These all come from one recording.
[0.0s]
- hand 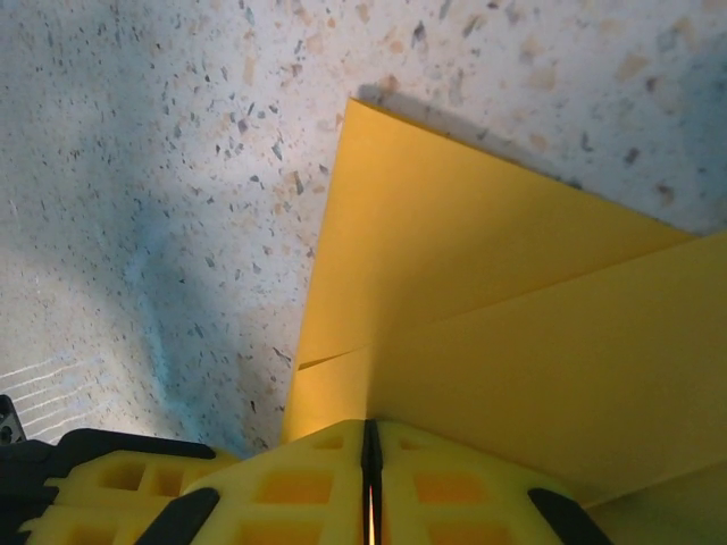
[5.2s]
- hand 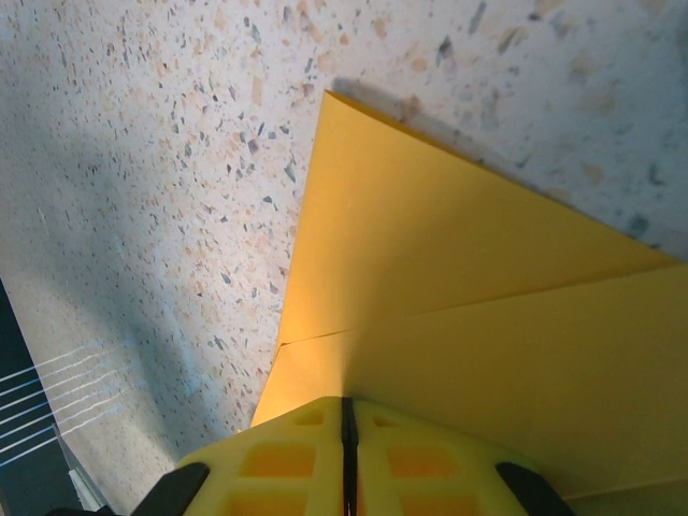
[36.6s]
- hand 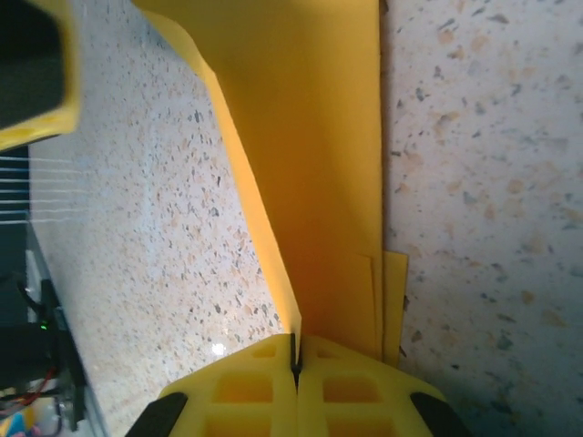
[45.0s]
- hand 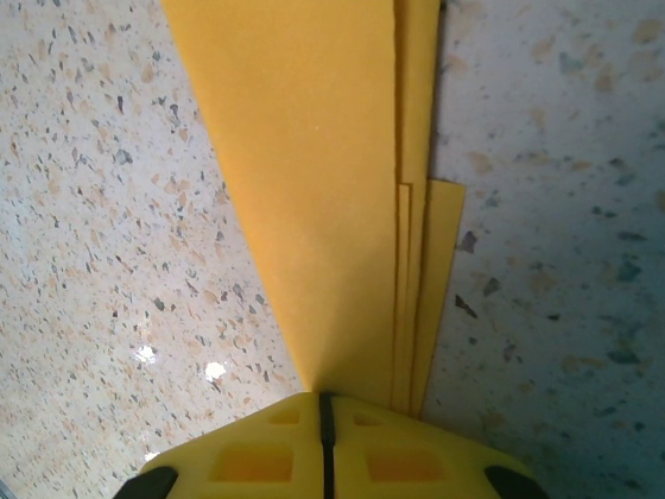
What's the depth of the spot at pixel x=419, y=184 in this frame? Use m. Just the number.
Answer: 0.067
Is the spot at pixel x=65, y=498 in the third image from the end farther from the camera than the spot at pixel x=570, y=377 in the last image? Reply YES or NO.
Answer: YES.
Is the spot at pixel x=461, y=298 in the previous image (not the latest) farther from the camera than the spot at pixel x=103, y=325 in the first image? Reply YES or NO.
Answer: NO.
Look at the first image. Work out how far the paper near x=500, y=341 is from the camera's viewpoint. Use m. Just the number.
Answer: 0.069
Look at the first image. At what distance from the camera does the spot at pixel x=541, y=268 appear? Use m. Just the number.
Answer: 0.062
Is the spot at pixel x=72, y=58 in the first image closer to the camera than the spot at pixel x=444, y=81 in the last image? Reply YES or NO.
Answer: NO.
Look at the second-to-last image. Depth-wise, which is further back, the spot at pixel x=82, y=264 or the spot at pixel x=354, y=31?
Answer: spot at pixel x=82, y=264
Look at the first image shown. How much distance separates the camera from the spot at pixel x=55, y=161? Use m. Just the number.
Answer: 0.185
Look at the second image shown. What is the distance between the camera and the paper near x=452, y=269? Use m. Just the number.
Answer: 0.065
